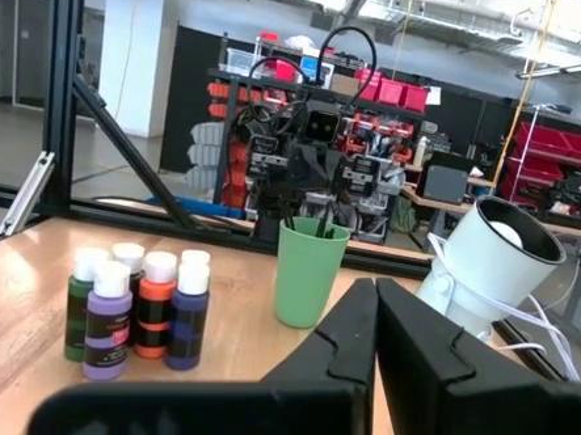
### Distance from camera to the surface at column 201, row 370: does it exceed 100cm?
no

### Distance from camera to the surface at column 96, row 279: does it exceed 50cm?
no

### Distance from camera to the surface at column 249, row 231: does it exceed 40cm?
yes

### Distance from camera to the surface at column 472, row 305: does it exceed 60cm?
no

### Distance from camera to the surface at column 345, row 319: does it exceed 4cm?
yes

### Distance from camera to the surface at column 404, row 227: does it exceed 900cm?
no

